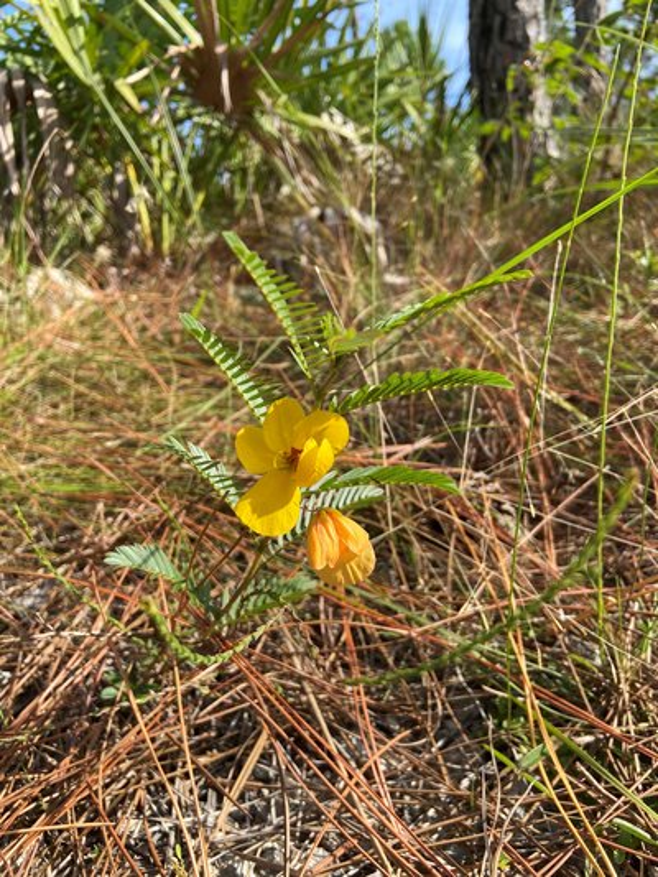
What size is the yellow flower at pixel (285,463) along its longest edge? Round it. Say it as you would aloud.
four centimetres
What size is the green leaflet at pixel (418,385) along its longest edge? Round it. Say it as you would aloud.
five centimetres
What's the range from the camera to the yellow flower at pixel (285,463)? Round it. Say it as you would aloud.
thirty-four centimetres
